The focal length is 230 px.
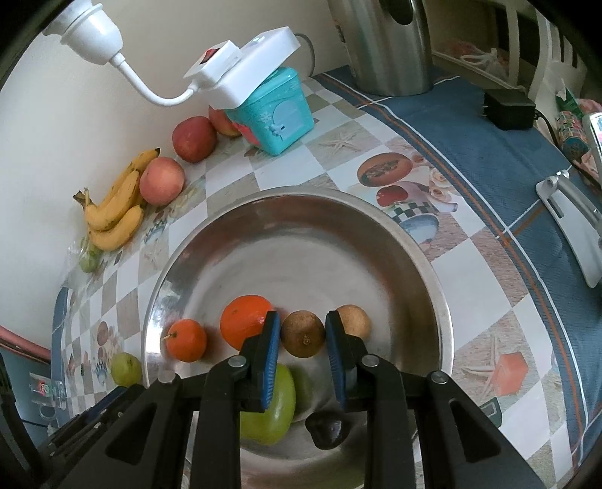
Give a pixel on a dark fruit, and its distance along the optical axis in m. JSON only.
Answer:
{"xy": [326, 425], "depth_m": 0.104}

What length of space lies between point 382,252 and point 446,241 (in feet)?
0.177

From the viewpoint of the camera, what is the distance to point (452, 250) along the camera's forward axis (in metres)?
0.135

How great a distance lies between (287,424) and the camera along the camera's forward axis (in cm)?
10.7

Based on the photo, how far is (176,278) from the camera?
7.37 inches

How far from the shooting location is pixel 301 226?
0.176 metres

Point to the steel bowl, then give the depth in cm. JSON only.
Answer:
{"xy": [429, 273], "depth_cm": 10.7}

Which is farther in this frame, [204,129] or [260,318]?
[204,129]

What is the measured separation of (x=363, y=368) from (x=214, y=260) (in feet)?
0.537

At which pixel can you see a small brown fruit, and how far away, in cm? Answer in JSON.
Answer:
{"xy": [303, 337], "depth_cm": 11.4}

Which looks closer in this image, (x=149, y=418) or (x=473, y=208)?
(x=149, y=418)

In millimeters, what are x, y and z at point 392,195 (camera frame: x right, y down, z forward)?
(74, -51, 169)

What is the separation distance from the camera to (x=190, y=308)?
0.629ft

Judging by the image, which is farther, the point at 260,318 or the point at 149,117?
the point at 149,117

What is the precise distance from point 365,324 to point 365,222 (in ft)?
0.200

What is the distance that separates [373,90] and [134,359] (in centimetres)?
43.6

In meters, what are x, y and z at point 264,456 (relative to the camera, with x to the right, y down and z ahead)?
(-0.025, 0.140, 0.118)

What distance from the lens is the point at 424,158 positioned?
6.75 inches

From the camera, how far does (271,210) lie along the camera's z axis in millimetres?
177

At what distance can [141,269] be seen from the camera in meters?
0.252
